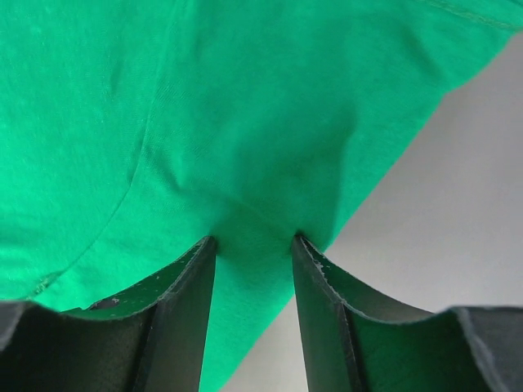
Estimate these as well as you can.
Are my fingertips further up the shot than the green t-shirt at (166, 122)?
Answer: No
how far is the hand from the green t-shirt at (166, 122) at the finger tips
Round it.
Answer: Approximately 7 centimeters
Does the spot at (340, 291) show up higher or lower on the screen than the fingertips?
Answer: Lower
